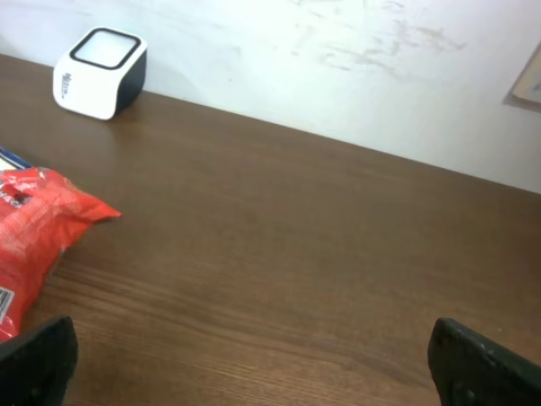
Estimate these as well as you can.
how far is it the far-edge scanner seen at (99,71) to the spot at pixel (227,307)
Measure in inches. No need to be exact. It's about 14 inches.
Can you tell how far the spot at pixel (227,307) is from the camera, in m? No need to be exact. It's roughly 0.30 metres from the lens.
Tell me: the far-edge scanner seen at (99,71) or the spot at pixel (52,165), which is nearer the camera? The spot at pixel (52,165), by the look of it.
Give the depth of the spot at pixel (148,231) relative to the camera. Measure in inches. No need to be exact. Looks like 14 inches.
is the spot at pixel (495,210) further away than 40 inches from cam No
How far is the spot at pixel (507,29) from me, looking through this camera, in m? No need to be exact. Looks like 0.52 metres.
